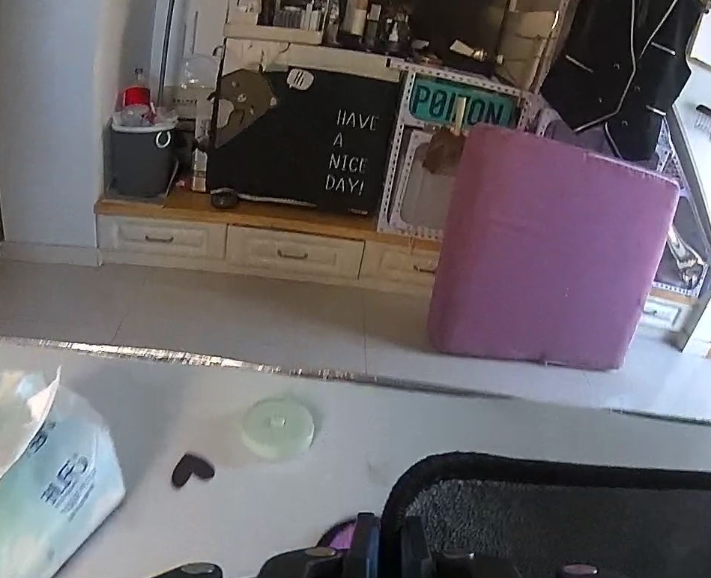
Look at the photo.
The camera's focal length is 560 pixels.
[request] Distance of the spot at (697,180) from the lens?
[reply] 1.77 m
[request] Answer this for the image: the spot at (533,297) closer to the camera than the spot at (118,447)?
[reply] No
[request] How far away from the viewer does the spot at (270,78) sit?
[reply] 1.75 m
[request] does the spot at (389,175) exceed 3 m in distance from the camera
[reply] No
